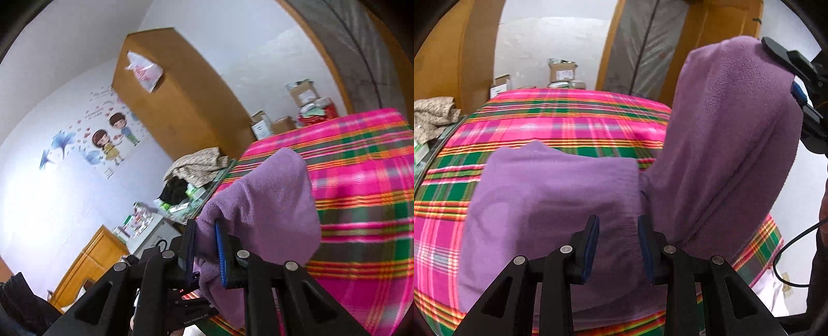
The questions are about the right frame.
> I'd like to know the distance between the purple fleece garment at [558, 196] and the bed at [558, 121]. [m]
around 0.239 meters
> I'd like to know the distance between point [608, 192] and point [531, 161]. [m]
around 0.112 meters
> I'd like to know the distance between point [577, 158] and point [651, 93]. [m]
around 1.865 meters
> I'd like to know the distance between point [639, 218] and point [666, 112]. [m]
around 0.583 meters
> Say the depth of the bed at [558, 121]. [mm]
around 332 millimeters
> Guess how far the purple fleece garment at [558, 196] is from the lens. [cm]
around 16.1 centimeters
